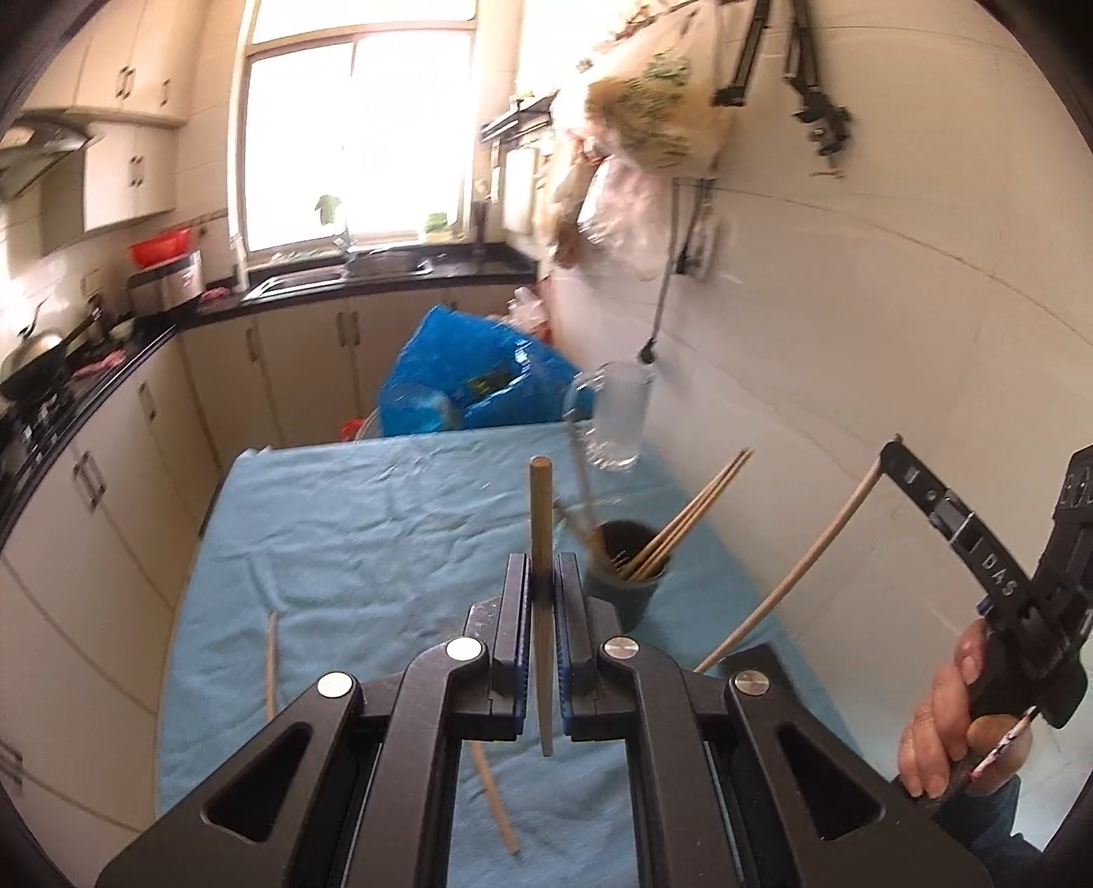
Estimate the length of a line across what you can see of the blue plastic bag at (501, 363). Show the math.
Real size: about 38.9 cm
Edge pixels: (388, 373), (565, 358)
Apparent size = sqrt((565 - 388)^2 + (373 - 358)^2) = 178 px
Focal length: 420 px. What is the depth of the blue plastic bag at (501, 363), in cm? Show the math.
Depth = focal length * real size / apparent size = 420 * 38.9 / 178 = 91.8 cm
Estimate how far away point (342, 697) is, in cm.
6.2
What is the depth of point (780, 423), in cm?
54.3
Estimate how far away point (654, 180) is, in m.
0.64
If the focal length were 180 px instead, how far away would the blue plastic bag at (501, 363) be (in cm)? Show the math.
Depth = focal length * real size / apparent size = 180 * 38.9 / 178 = 39.3 cm
